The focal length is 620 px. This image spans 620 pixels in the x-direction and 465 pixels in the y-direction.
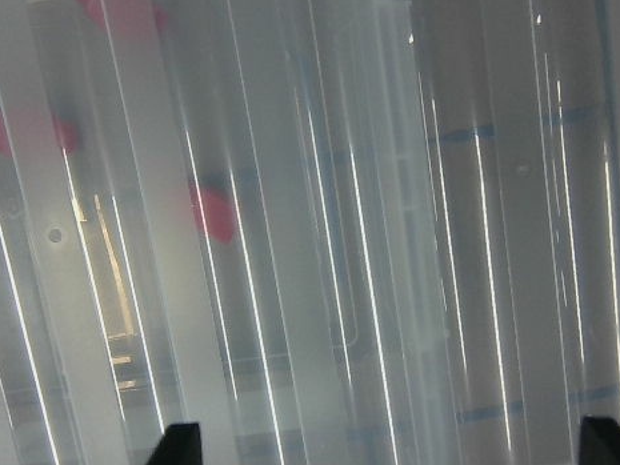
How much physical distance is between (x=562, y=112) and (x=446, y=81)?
97 millimetres

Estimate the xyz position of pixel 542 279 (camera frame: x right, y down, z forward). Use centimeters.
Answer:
(19.4, 3.9, 50.7)

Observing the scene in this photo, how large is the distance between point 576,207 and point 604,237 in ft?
0.118

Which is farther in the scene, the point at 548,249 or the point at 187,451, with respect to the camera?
the point at 548,249

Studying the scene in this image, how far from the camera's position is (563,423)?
0.533 m

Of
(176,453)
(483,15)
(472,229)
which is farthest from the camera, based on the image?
(472,229)

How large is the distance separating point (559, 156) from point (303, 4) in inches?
9.32

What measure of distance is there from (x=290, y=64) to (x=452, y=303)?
23.7 cm

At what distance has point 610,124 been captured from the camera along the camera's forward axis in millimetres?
479

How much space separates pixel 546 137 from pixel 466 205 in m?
0.084

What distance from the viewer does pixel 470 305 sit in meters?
0.514

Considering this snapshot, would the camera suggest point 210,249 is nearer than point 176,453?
No

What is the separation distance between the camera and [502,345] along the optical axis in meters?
0.520

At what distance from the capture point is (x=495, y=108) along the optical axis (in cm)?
48.1

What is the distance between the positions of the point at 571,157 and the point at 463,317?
0.159 m

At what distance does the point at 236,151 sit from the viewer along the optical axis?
0.490 metres

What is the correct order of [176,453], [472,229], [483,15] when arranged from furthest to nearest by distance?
[472,229] → [483,15] → [176,453]

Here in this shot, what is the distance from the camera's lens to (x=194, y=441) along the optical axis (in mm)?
142

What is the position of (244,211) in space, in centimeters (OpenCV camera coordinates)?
(-5.2, -1.7, 49.9)

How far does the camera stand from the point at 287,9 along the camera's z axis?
0.467 meters

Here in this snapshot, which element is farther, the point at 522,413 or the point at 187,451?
the point at 522,413

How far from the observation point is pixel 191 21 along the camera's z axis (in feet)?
1.549

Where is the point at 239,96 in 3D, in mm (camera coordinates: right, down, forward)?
(-55, -106, 482)
